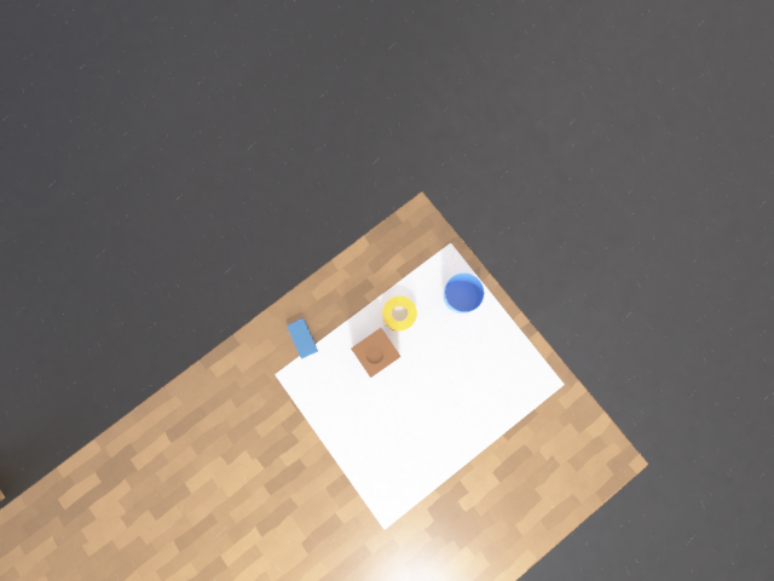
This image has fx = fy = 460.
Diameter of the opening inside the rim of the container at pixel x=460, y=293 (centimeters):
7.2 centimeters
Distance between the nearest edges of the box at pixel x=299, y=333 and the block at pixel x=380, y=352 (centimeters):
6.6 centimeters
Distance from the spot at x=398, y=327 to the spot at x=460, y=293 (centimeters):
14.1 centimeters
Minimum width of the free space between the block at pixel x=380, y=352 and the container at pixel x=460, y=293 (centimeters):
12.8 centimeters
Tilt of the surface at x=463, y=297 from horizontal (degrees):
0 deg
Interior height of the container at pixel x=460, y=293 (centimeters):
5.0 centimeters
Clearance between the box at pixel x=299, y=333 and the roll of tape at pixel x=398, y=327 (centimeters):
14.1 centimeters
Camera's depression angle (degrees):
81 deg
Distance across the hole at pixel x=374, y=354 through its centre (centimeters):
3.3 centimeters
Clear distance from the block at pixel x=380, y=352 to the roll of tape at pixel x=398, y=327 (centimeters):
1.2 centimeters
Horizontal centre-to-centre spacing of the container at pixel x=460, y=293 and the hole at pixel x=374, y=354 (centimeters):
20.4 centimeters
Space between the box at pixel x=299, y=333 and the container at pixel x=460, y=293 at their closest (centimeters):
26.4 centimeters
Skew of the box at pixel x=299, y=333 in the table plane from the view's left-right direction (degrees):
65 deg
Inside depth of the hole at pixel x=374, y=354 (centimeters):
0.4 centimeters
